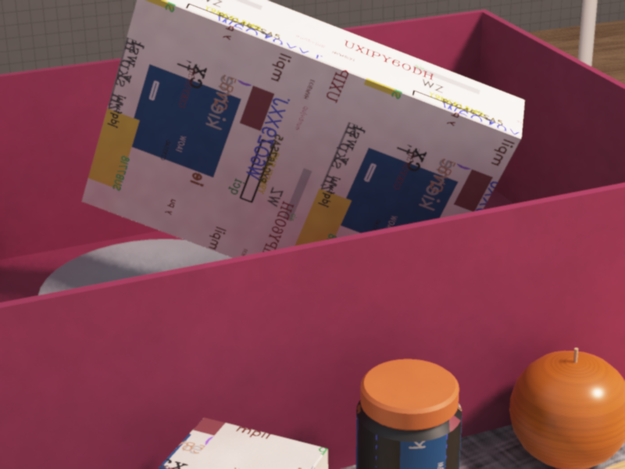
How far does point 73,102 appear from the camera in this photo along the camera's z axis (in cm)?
111.1

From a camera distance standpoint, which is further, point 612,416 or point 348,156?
point 348,156

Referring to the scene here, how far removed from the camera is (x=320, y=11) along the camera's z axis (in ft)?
13.605

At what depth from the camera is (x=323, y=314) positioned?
813 millimetres

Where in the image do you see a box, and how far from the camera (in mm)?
(287, 130), 938 mm

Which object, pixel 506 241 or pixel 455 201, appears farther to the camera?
pixel 455 201

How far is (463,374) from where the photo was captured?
878 mm

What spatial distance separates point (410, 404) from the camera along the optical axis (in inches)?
30.01

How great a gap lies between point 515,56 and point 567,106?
9.3 centimetres

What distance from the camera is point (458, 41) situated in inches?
48.53

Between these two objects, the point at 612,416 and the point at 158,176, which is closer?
the point at 612,416

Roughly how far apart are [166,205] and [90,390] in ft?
0.844

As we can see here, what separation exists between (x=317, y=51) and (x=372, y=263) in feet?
0.580

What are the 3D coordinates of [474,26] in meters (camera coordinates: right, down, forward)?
(0.154, -0.198, 1.232)

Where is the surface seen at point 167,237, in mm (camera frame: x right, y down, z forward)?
(-132, 2, 1182)

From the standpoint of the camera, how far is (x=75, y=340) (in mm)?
753

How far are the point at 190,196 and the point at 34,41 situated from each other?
3020 millimetres

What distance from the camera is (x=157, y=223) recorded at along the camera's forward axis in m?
1.013
